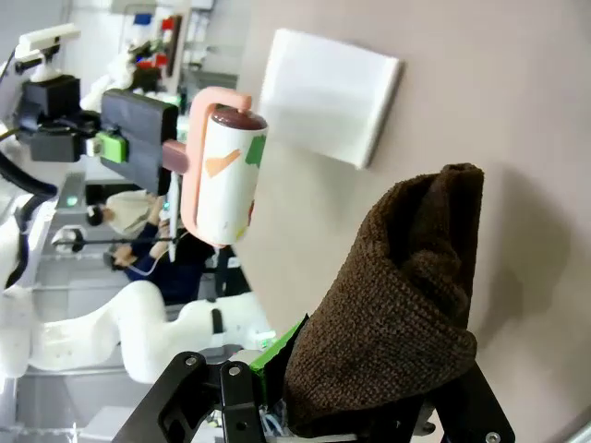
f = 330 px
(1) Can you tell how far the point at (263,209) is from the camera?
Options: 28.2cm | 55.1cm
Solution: 55.1cm
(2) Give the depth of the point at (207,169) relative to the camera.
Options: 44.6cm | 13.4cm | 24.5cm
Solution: 24.5cm
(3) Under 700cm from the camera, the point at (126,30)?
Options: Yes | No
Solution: Yes
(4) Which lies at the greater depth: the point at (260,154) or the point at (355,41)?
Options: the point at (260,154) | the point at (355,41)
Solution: the point at (355,41)
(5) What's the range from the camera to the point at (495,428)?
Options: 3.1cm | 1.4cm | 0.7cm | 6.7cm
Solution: 6.7cm
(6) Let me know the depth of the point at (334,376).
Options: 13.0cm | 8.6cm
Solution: 8.6cm
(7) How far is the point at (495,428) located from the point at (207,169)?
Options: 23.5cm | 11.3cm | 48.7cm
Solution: 23.5cm
